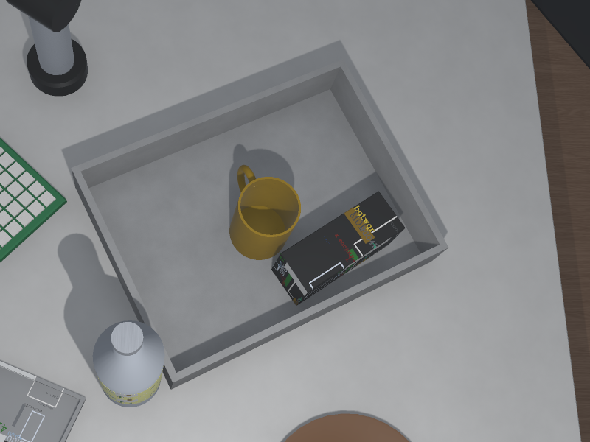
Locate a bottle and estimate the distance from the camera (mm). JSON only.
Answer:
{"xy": [129, 362], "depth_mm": 875}

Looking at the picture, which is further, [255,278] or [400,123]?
[400,123]

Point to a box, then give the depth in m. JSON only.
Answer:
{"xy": [337, 247], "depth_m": 1.111}

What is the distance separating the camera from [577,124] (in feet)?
7.169

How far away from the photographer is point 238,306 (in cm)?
115.4

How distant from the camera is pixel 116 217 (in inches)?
45.76

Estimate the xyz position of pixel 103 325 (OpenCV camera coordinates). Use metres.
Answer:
(-0.247, 0.135, 1.120)

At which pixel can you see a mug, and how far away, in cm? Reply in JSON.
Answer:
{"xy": [263, 214], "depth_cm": 119.4}

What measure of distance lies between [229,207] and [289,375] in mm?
242

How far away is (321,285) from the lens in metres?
1.128

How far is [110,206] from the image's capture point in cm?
116.5

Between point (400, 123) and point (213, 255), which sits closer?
point (213, 255)

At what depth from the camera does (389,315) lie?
3.898ft

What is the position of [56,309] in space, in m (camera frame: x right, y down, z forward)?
(-0.307, 0.113, 1.117)

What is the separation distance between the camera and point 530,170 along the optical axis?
4.236 ft

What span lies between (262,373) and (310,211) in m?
0.234

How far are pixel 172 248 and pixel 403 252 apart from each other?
32.0 centimetres

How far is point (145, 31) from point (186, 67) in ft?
0.265

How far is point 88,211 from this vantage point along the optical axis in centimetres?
112.4
